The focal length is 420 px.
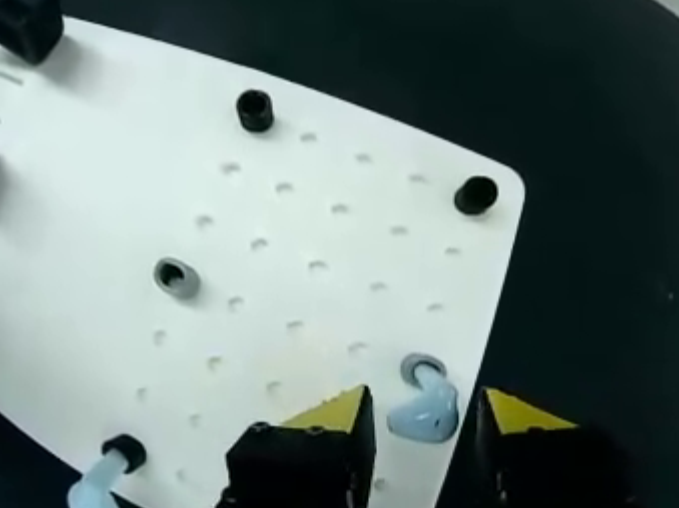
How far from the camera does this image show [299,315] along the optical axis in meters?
0.130

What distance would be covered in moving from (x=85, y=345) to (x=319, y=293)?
0.278 feet

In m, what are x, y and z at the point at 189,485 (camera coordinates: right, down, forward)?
(-0.052, 0.074, 0.117)

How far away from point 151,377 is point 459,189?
119 mm

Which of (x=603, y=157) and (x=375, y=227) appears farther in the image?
(x=603, y=157)

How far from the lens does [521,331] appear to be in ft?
0.459

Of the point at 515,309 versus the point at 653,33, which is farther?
the point at 653,33

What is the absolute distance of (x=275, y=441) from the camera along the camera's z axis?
0.087 meters

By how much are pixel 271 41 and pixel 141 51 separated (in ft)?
0.184

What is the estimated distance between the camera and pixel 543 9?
0.576 ft

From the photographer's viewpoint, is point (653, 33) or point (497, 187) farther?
point (653, 33)

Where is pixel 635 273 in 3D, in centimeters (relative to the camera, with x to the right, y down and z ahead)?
(12.5, 1.0, 14.8)

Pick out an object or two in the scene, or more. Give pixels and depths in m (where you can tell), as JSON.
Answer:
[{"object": "light blue earbud", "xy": [421, 403]}, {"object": "black peg", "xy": [123, 449], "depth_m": 0.109}, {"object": "white board", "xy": [317, 231], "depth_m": 0.136}]

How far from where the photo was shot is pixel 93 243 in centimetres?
13.1

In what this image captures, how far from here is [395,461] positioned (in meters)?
0.122

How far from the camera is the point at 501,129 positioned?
0.157 m

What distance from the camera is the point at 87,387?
0.398 ft

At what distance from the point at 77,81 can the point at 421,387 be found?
0.178 m
